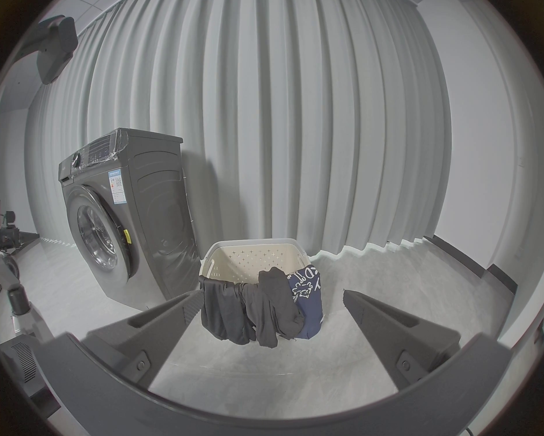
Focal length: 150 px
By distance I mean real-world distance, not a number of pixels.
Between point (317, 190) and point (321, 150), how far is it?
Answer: approximately 10 inches
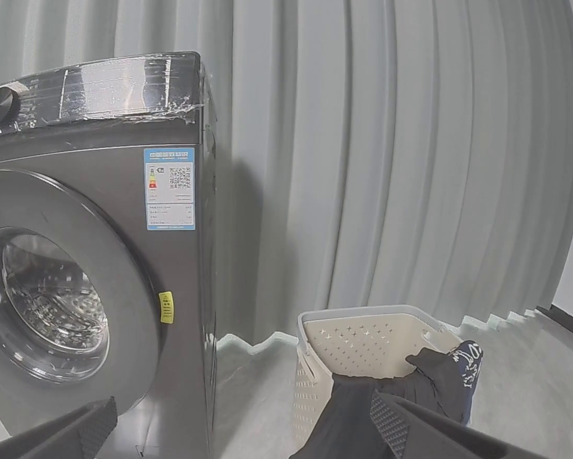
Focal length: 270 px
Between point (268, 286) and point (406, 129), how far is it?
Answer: approximately 32 inches
